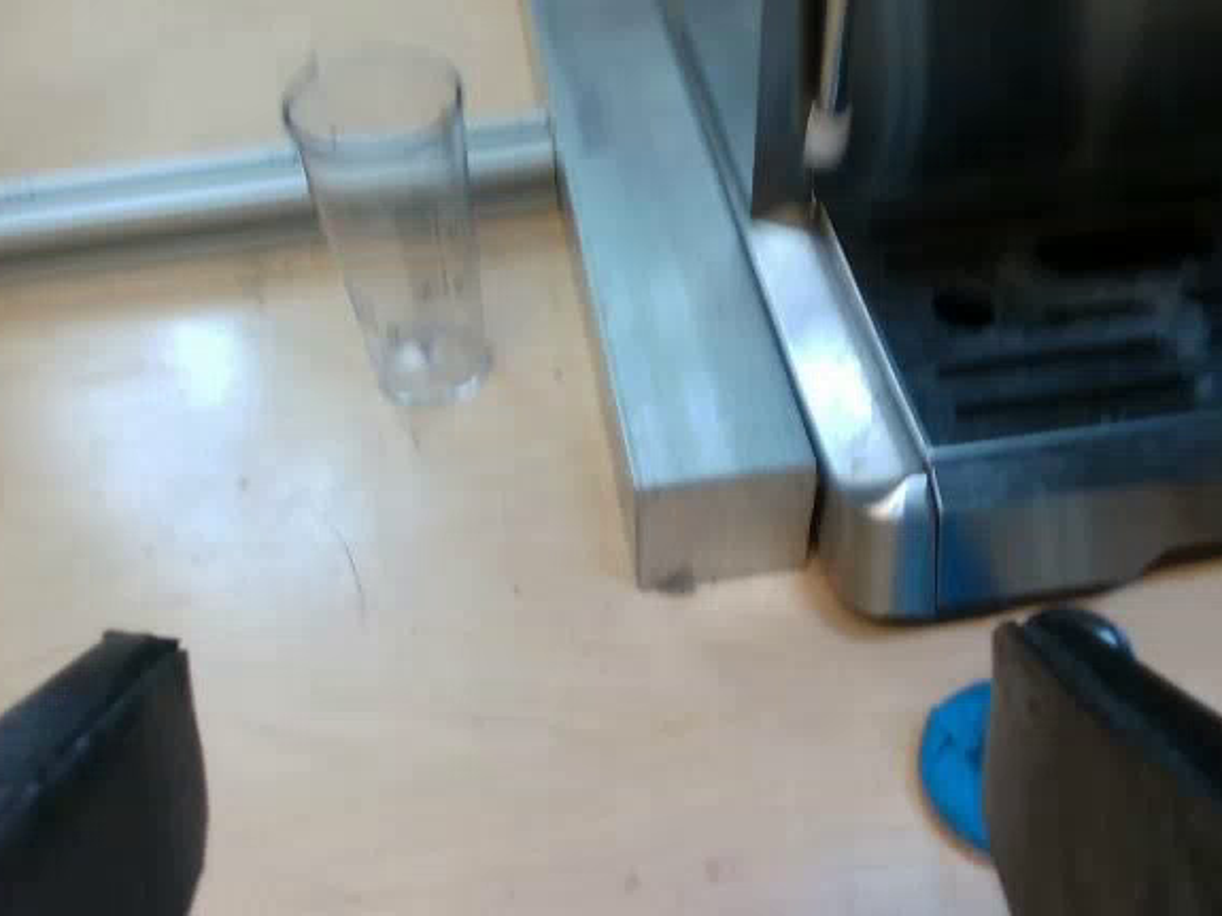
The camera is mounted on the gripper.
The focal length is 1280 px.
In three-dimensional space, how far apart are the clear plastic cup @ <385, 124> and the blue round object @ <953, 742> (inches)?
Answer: 10.6
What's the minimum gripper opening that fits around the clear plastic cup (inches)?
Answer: 1.9
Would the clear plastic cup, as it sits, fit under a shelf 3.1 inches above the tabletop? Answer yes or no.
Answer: No.
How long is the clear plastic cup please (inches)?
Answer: 5.1
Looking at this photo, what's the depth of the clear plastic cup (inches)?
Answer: 17.4
